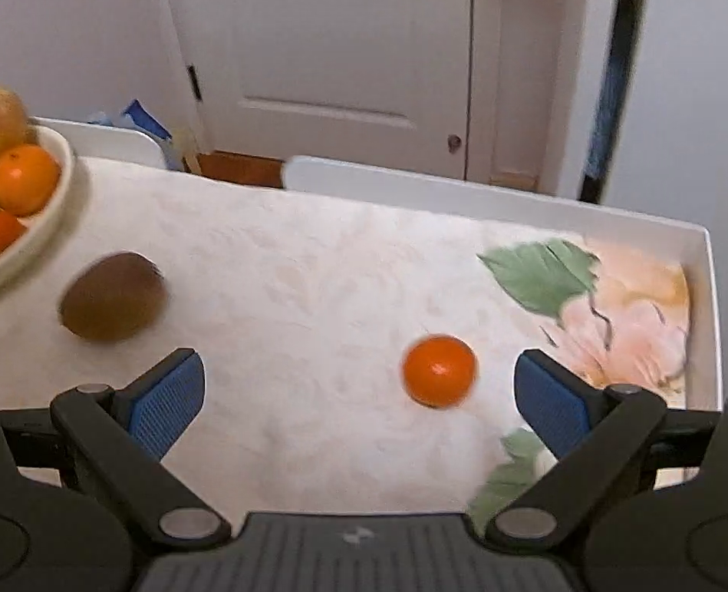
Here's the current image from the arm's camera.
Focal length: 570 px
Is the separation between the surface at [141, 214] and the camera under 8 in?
No
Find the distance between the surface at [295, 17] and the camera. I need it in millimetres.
1206 mm
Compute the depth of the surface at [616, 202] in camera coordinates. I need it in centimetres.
39.1 cm
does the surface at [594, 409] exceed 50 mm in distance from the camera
Yes
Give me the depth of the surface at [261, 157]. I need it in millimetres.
1610 mm
